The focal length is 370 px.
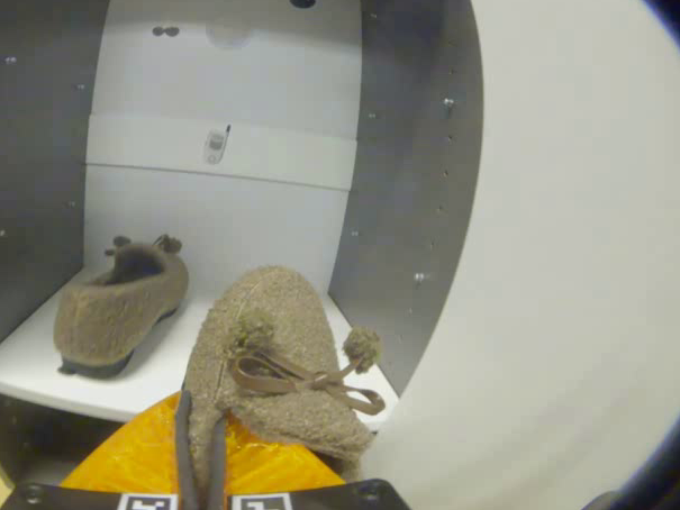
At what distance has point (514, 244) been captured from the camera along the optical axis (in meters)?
0.193

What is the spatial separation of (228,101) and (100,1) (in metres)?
0.239

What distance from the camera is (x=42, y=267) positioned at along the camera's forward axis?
284 millimetres

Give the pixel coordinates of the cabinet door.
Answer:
[579, 202]

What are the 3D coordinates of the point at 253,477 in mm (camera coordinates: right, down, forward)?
(-17, 69, 81)

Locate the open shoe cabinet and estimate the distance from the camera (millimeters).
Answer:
(6,112), 176 millimeters

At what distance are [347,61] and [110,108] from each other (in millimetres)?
328

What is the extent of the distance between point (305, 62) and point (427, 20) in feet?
0.668

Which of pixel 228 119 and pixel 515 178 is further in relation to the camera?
pixel 228 119

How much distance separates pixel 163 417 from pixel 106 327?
0.141 metres

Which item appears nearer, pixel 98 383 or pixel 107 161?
pixel 98 383

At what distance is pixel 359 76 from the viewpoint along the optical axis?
18.07 inches

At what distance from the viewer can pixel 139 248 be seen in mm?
319

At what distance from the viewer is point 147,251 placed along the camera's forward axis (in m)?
0.321

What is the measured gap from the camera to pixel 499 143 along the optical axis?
176 millimetres

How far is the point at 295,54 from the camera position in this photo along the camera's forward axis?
0.424m

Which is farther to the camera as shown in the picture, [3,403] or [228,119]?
[228,119]

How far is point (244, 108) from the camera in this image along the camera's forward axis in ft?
1.394

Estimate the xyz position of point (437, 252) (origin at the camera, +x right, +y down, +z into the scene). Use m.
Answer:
(0.083, -0.002, 0.301)

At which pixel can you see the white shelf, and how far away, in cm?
(17, 370), 18.2 cm
